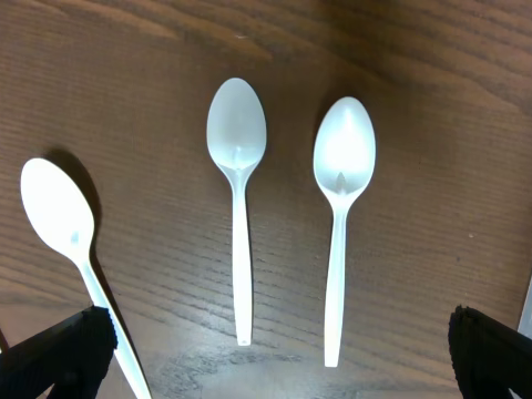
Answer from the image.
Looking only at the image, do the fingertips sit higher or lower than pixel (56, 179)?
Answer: lower
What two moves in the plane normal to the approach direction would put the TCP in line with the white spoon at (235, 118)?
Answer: 2.5 cm left and 2.0 cm up
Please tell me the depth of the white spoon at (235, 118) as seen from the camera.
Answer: 22.3 cm
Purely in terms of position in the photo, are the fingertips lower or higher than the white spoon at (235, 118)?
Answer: lower
